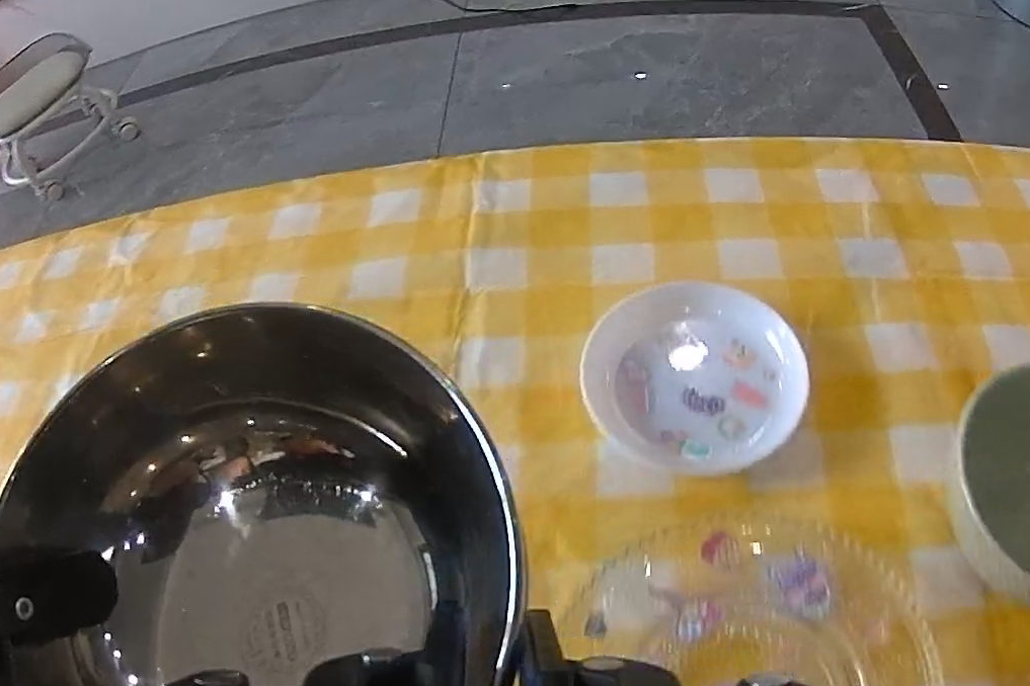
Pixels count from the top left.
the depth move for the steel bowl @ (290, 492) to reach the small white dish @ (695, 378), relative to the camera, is farther
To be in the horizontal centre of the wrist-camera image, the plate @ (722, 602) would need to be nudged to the left.
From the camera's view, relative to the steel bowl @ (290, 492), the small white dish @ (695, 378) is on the right.
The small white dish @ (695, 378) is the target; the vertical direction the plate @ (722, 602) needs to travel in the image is up.
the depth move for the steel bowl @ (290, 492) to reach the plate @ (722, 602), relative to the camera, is farther
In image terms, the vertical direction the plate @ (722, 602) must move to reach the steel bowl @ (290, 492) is up.
